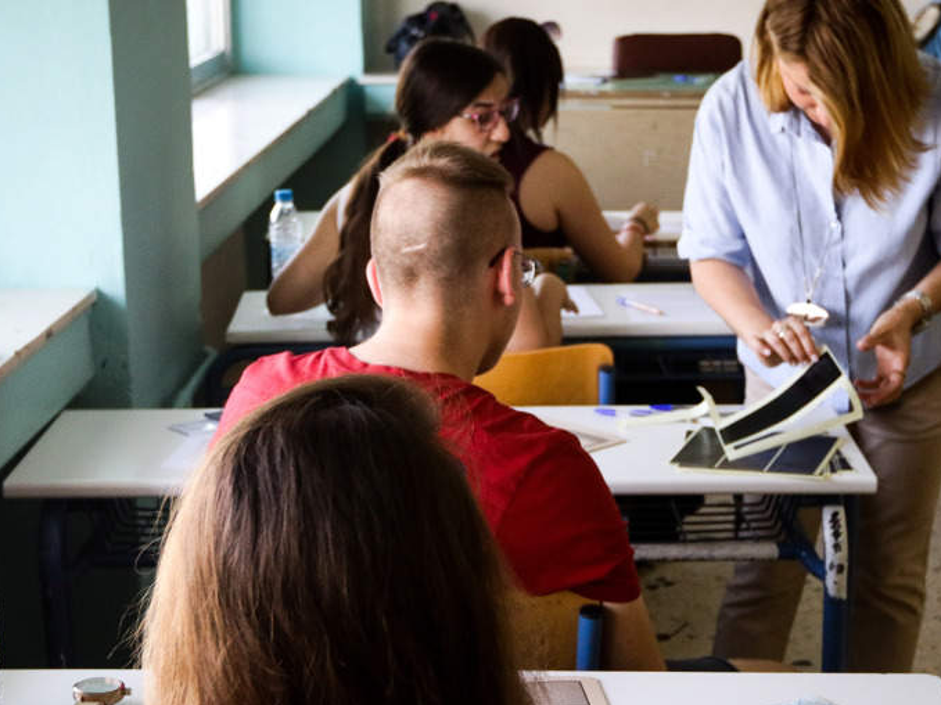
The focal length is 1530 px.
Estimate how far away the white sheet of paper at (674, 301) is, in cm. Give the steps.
Edge pixels: (619, 292), (718, 321)
True size ≈ 23.1 cm
Apparent size = √((718 − 619)² + (321 − 292)²) = 103 px
Distance = focal length × true size ÷ apparent size = 1530 × 23.1 ÷ 103 = 343.1 cm
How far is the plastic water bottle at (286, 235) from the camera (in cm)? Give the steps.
Edge pixels: (286, 188), (273, 282)
True size ≈ 23.8 cm
Apparent size = √((286 − 273)² + (282 − 188)²) = 95 px
Distance = focal length × true size ÷ apparent size = 1530 × 23.8 ÷ 95 = 383.3 cm
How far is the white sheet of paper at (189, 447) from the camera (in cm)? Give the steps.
Edge pixels: (168, 427), (217, 427)
True size ≈ 7.7 cm
Apparent size = 217 − 168 = 49 px
Distance = focal length × true size ÷ apparent size = 1530 × 7.7 ÷ 49 = 240.4 cm
